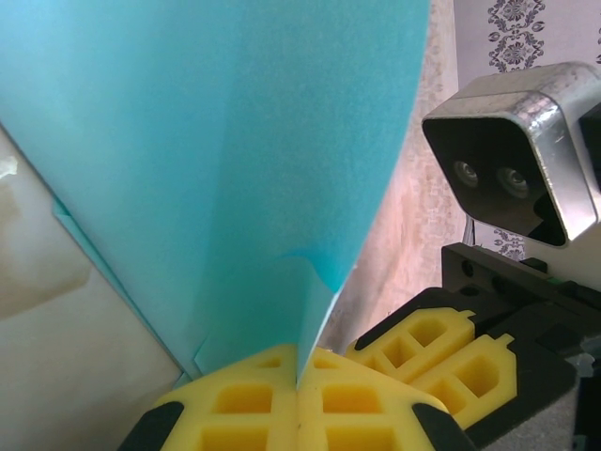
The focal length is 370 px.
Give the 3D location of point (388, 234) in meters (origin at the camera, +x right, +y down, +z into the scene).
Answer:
(0.055, 0.003, 0.218)

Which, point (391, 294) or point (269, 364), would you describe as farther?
point (391, 294)

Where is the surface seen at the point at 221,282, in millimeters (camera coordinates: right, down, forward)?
(-18, 13, 90)

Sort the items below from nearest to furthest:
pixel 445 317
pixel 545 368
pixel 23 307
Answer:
pixel 23 307 < pixel 545 368 < pixel 445 317

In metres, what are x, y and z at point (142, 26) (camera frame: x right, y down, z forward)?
(-0.028, -0.038, 0.068)

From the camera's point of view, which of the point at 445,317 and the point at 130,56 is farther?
the point at 445,317

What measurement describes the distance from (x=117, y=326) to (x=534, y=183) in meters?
0.094

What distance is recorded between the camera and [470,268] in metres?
0.125

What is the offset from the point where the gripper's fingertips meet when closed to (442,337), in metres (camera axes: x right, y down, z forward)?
(0.039, -0.005, 0.006)

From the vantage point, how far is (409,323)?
0.359 ft

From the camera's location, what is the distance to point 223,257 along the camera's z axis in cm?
9.1

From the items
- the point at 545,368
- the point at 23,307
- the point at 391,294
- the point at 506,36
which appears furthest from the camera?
the point at 506,36

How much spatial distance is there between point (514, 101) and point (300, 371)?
74 millimetres

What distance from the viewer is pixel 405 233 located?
0.833ft

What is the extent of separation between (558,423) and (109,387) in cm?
8.8

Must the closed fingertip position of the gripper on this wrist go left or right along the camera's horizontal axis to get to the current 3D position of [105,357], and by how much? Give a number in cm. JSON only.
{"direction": "left", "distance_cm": 3.5}

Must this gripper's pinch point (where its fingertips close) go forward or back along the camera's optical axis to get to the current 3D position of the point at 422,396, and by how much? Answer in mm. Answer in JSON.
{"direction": "back", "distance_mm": 28}

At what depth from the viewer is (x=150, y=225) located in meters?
0.074

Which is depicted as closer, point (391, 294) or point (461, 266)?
point (461, 266)

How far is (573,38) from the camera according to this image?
0.516m

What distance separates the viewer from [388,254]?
0.218m

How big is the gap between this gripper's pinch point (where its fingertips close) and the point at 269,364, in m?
0.016

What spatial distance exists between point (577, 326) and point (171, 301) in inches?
3.66

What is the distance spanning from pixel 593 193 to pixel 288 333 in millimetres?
76

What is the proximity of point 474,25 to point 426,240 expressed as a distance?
426 mm

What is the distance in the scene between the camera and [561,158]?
0.076 m

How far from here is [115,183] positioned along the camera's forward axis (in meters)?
0.067
